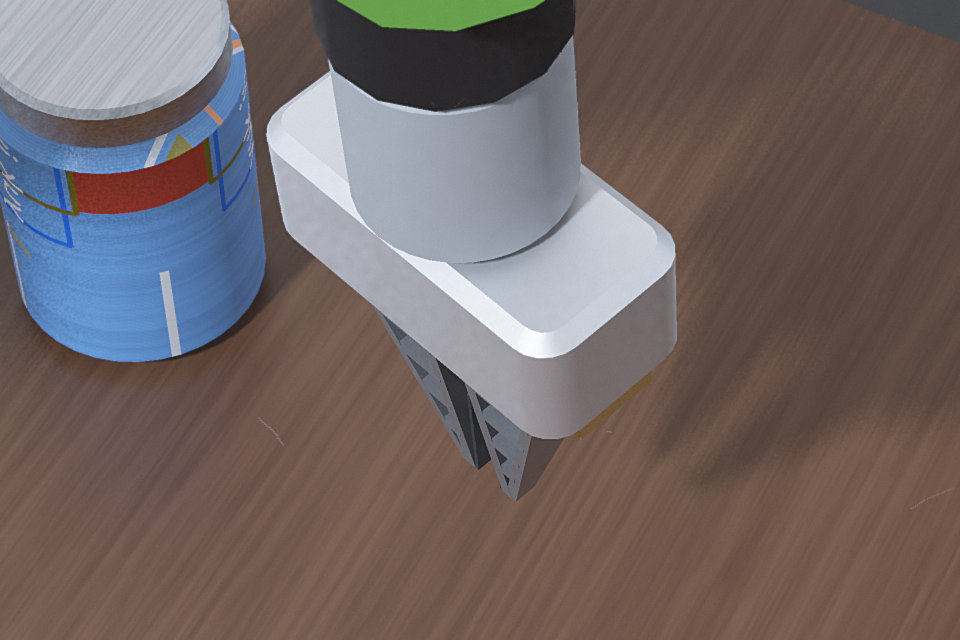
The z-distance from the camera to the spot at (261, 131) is ninety centimetres.
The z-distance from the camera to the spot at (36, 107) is seventy-seven centimetres.
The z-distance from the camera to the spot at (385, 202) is sixty-one centimetres.
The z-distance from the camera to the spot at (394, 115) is fifty-eight centimetres.
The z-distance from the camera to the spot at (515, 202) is sixty centimetres.
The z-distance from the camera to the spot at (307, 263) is eighty-seven centimetres.
